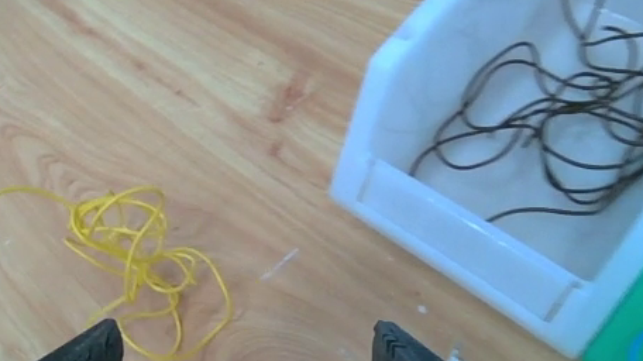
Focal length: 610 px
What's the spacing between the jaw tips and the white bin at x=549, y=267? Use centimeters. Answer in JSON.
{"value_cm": 12.8}
